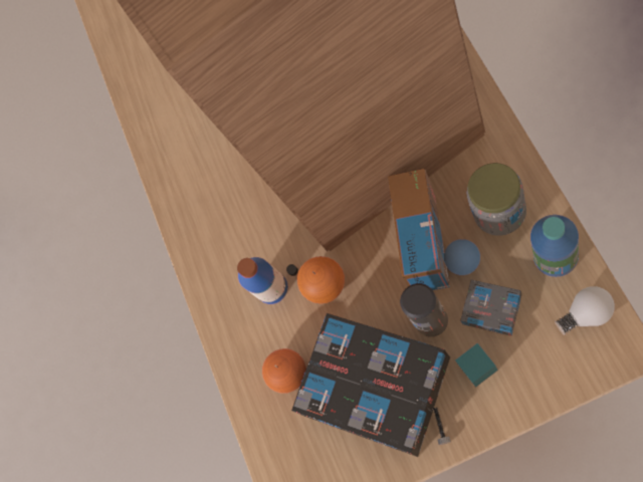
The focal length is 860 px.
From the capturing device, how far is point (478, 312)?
132.6cm

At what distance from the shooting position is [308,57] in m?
1.01

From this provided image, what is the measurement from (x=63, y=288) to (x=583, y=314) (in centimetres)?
172.7

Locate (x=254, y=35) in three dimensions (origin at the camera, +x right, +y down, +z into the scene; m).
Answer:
(-0.072, -0.220, 0.924)

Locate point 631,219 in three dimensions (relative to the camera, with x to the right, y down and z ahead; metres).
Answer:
(0.776, -0.054, 2.158)

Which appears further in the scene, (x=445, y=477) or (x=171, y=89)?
(x=445, y=477)

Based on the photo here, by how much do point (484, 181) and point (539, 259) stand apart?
143 mm

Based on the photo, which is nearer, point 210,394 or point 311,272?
point 311,272

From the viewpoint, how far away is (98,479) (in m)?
2.33

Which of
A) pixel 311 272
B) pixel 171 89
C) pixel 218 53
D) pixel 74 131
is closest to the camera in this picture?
pixel 218 53

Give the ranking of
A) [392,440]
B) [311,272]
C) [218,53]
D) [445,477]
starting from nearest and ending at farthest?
[218,53] < [392,440] < [311,272] < [445,477]

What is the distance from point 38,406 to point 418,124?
5.371ft

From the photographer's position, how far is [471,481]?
206.6 cm

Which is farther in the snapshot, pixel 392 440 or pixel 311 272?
pixel 311 272

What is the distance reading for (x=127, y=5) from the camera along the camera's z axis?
93.3 centimetres

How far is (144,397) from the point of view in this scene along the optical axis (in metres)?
2.37

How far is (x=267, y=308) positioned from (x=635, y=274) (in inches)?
42.65

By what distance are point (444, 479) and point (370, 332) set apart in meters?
0.90

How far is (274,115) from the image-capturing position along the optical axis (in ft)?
3.48

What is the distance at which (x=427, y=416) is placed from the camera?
4.252 ft

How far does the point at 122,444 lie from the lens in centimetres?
234.5

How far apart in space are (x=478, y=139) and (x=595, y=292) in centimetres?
33.7

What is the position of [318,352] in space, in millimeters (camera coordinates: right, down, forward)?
(-4, 174, 1340)
